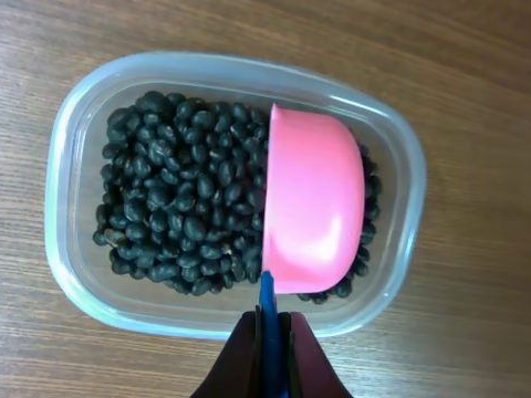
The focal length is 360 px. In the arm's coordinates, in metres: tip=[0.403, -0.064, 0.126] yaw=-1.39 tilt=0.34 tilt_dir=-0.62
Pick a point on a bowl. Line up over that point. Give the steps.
Bowl: pixel (141, 307)
Where the gripper would land: (231, 236)
Gap right in the picture: about -0.042 m
Gap up in the picture: about -0.025 m
Picture right, in the arm's axes = (cos(yaw), sin(yaw)) = (cos(-1.39), sin(-1.39)) = (0.180, -0.984)
Picture up, in the arm's axes = (-sin(yaw), cos(yaw)) = (0.984, 0.180)
Move = gap right * picture right + gap up * picture up = -0.042 * (0.180, -0.984) + (-0.025) * (0.984, 0.180) = (-0.032, 0.037) m
Goal = tip + move = (0.403, -0.064) + (-0.032, 0.037) = (0.371, -0.027) m
Length of the move = sqrt((-0.032)^2 + 0.037^2) = 0.049 m
Already lined up (within 0.02 m)? 0.049 >= 0.02, so no
